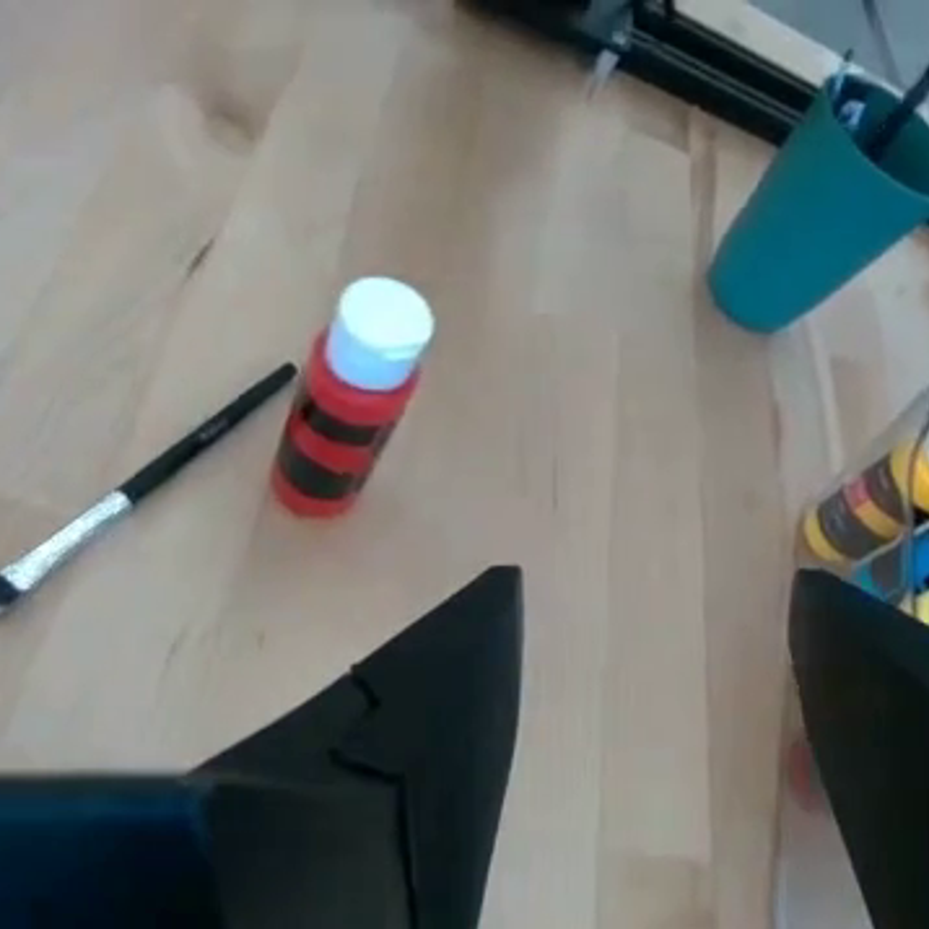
Input: The teal cup is the target. Does the white cap at 382,330 need to go farther from the camera or closer to it to reach it? Answer with one word.
Output: farther
Input: Which way sideways should the teal cup move so that it sits halfway across the photo horizontally?
Output: left
Input: Is the white cap at 382,330 narrow enough for a 2 inches grip? Yes or no?
Output: Yes
